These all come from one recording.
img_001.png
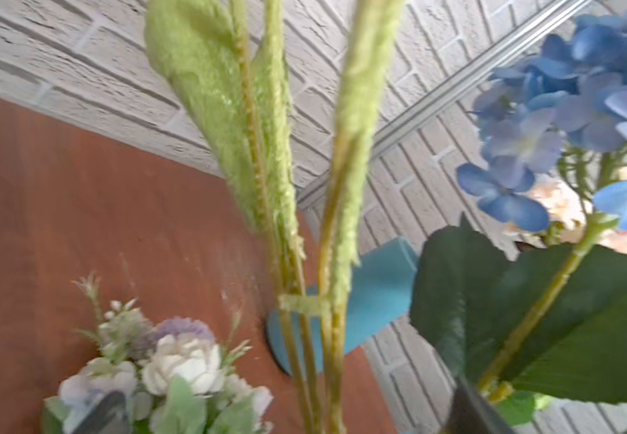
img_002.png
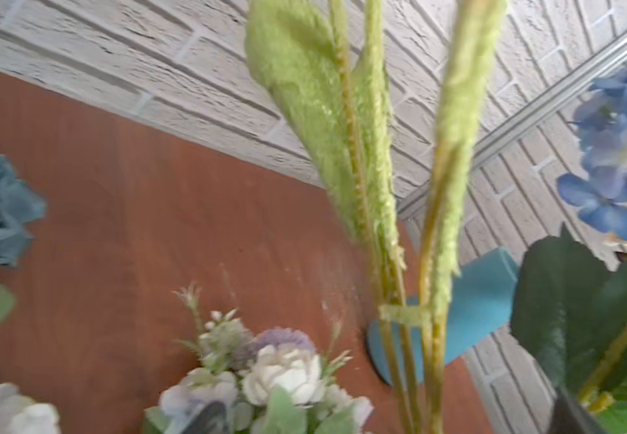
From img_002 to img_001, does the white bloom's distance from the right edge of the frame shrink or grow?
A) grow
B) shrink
A
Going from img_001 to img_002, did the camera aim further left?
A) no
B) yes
B
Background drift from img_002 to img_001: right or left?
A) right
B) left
B
